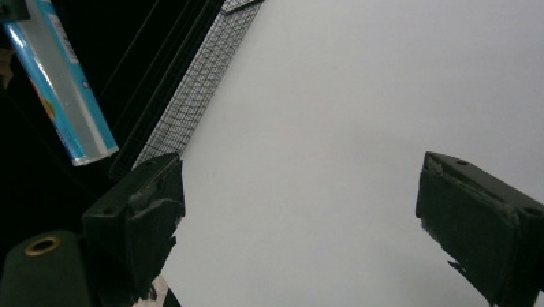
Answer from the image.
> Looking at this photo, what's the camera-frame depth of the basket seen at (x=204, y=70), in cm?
53.1 centimetres
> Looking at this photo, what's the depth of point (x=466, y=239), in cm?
7.7 centimetres
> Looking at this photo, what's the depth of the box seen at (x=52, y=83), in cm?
34.9 centimetres
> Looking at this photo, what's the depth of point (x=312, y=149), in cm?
27.1 centimetres
